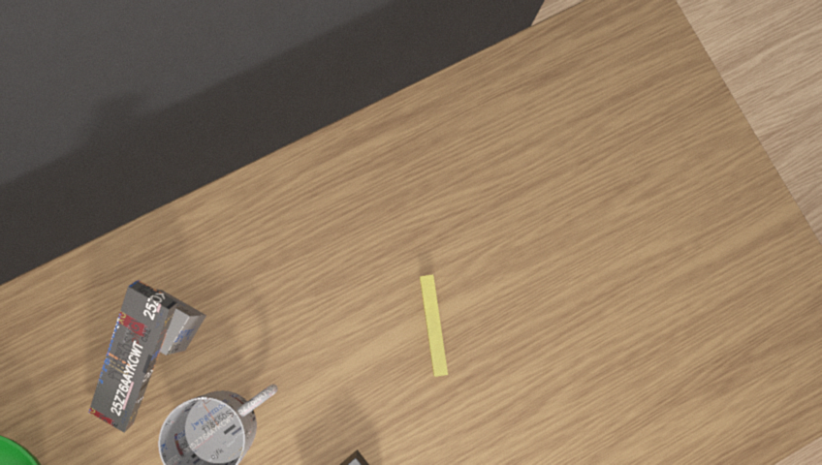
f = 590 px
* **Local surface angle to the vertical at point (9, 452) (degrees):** 50°
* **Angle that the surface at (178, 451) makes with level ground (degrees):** 87°
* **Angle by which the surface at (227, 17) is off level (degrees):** 90°
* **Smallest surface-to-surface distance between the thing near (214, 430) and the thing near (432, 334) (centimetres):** 16.6 centimeters
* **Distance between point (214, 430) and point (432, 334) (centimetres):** 25.7 centimeters
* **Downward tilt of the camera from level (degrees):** 83°
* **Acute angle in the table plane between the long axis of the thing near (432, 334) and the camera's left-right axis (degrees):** 82°
